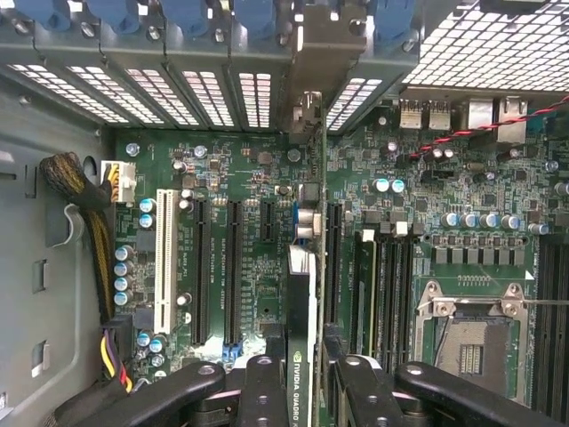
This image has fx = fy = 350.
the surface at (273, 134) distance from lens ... 219 millimetres.
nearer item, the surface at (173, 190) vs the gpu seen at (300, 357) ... The gpu seen at (300, 357).
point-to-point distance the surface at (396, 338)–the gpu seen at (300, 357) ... 104 millimetres.
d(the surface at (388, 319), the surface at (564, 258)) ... 122 millimetres.
